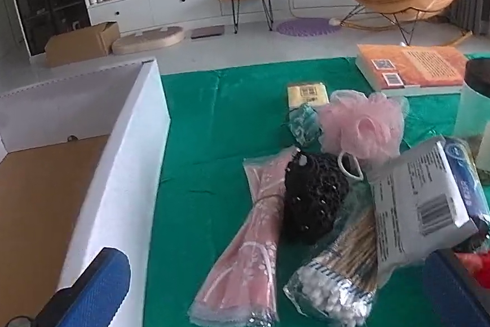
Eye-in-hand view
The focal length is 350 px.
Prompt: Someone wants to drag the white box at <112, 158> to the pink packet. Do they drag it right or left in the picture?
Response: Right

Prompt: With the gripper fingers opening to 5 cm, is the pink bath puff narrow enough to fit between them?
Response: No

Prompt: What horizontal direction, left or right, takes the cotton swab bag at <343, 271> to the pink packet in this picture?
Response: Left

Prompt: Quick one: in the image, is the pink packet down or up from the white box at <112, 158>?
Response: Down

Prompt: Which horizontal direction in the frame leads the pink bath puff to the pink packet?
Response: Left

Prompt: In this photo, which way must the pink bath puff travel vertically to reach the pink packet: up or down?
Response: Down

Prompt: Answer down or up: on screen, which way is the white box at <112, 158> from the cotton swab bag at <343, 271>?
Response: Up

